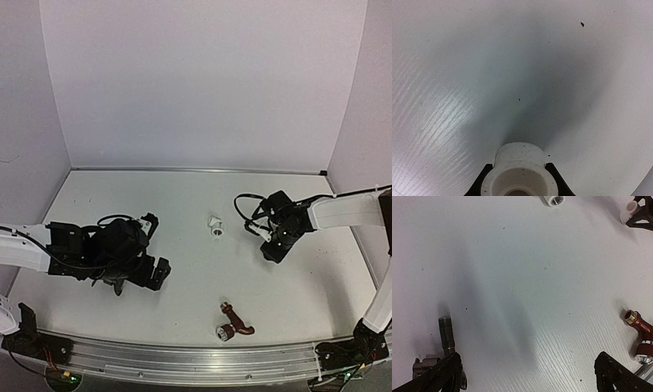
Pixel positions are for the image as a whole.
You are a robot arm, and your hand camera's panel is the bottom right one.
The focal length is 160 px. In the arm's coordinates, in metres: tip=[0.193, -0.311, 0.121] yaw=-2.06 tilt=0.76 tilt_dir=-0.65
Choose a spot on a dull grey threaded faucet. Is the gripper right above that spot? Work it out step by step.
Dull grey threaded faucet: pixel (445, 333)
Spot straight below the gripper: (517, 345)
Gap right in the picture: about -0.102 m
Gap up in the picture: about 0.010 m
Picture right, in the arm's axes = (cos(yaw), sin(yaw)) = (cos(-2.06), sin(-2.06)) = (-0.470, -0.883)
Picture up, in the arm's axes = (-sin(yaw), cos(yaw)) = (0.883, -0.470)
Move = gap right * picture right + gap up * picture up = -0.102 * (-0.470, -0.883) + 0.010 * (0.883, -0.470) = (0.057, 0.085) m
Target = tip + move = (0.193, -0.311) + (0.057, 0.085) = (0.250, -0.226) m
Length of the move = sqrt(0.057^2 + 0.085^2) = 0.102 m
Lined up (within 0.02 m)? 0.102 >= 0.02, so no
